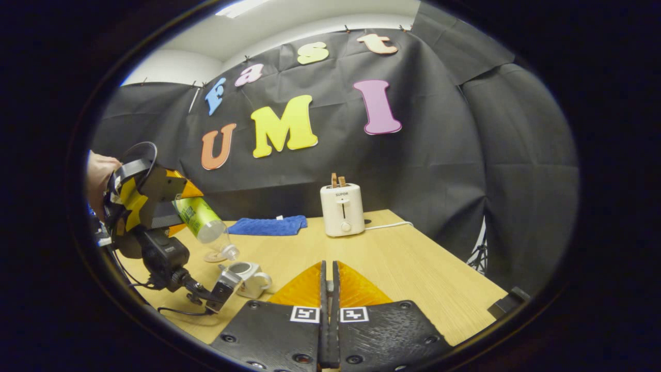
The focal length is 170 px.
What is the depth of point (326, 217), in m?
0.527
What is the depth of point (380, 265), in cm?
31.0
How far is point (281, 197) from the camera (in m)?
0.814
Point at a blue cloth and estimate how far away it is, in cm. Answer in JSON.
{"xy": [249, 226], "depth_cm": 68.0}
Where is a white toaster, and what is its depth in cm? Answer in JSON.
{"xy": [341, 198], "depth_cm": 49.8}
